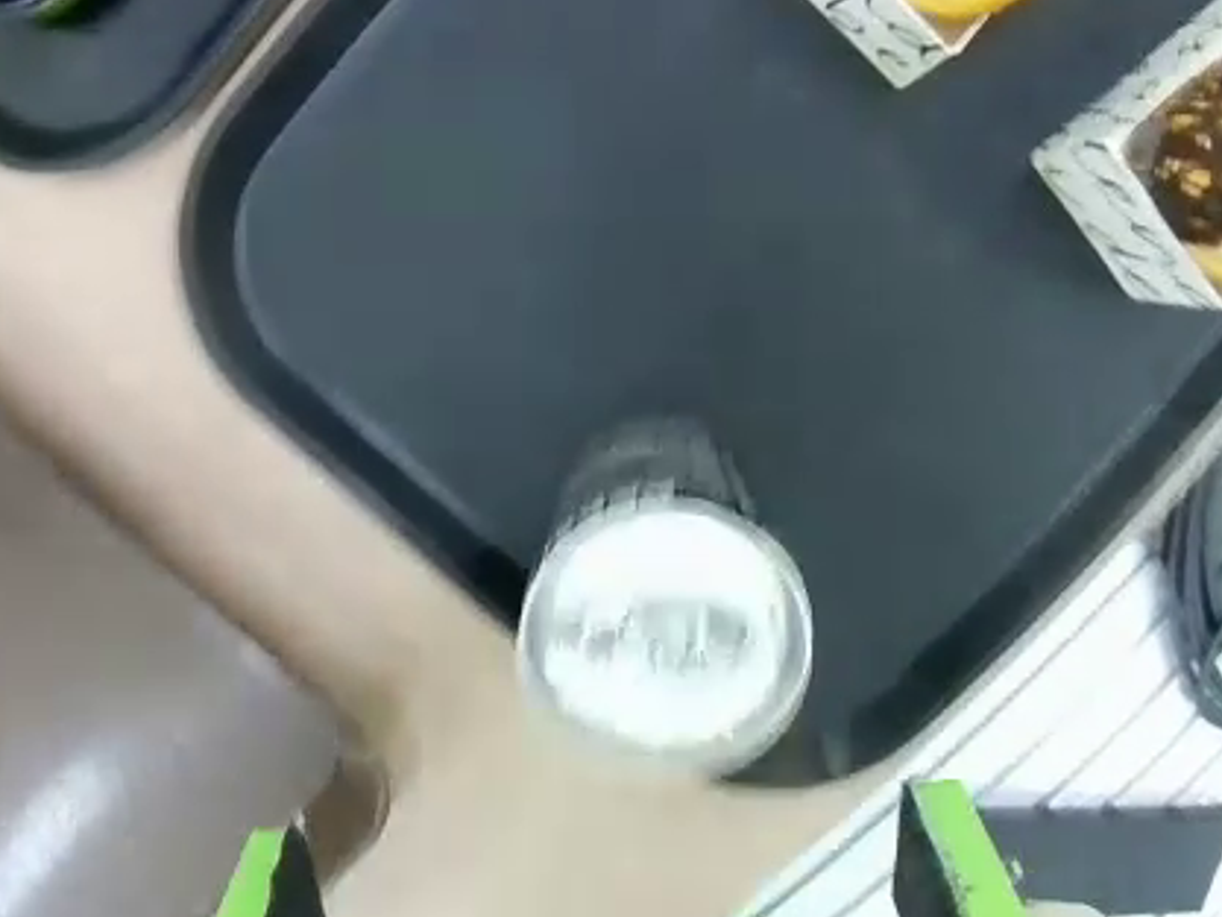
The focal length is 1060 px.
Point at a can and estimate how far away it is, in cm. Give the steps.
Location: (669, 622)
Endpoints: (548, 544), (811, 644)
Apparent size = √((811 − 548)² + (644 − 544)²) = 281 px
Real size ≈ 5.0 cm
Depth = focal length × real size ÷ apparent size = 1060 × 5.0 ÷ 281 = 18.9 cm
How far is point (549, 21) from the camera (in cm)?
26.2
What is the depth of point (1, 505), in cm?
31.2
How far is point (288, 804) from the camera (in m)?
0.336
